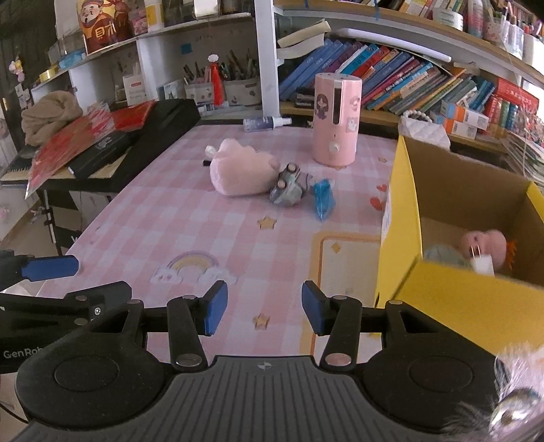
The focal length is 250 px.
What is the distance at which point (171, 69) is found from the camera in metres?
0.76

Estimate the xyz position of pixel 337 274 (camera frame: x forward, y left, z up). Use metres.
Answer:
(0.275, -0.083, -0.055)

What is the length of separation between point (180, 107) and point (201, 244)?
48.5 centimetres

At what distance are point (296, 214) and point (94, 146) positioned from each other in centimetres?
51.0

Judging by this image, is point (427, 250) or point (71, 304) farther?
point (427, 250)

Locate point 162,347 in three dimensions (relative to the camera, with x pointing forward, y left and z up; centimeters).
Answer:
(21.8, 10.0, -12.0)

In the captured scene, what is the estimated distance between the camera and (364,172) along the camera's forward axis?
43.3 cm

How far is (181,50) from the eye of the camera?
2.533 feet

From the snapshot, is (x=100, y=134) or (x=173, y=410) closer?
(x=173, y=410)

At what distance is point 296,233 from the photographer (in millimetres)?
327

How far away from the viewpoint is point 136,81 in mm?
697

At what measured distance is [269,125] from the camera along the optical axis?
582 mm

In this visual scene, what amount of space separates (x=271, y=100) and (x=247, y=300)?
19.96 inches

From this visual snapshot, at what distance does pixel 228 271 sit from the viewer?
0.29 meters

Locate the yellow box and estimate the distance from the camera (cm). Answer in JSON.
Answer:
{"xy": [452, 299], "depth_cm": 14.4}

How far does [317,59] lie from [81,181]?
0.67 metres

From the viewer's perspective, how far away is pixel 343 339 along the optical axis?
0.215ft
